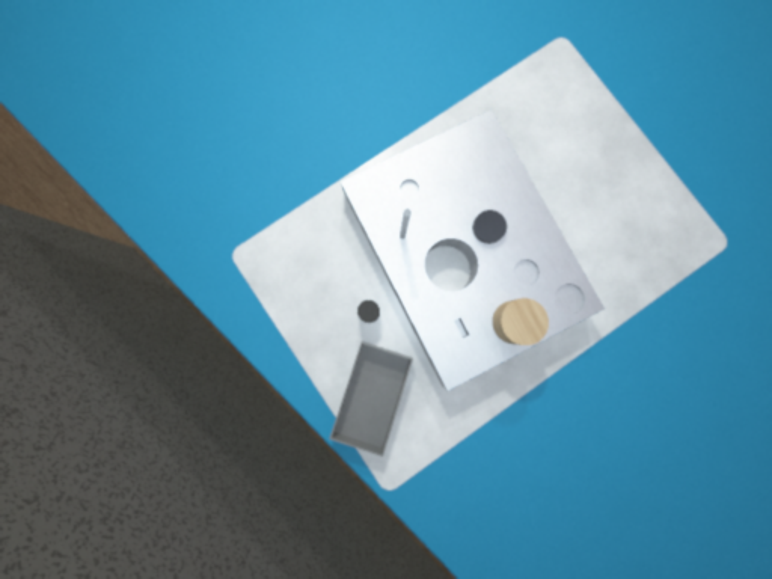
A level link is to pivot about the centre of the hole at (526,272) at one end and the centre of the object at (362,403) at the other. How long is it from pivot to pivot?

Around 0.184 m.

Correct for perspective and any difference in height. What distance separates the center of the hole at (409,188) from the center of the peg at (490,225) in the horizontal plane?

Around 0.083 m.

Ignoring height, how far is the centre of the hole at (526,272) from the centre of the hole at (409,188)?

Around 0.135 m.

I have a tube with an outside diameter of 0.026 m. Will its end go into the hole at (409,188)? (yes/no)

No.

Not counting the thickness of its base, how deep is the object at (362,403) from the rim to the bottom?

Around 0.020 m.

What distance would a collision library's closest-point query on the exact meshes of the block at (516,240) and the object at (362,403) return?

Around 0.013 m.

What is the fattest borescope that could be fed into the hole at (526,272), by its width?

Around 0.024 m.

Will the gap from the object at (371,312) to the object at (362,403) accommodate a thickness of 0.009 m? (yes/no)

Yes.

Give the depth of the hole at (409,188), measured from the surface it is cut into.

Around 0.005 m.

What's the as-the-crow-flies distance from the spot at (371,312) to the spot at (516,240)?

Around 0.151 m.

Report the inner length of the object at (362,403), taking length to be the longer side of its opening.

Around 0.089 m.

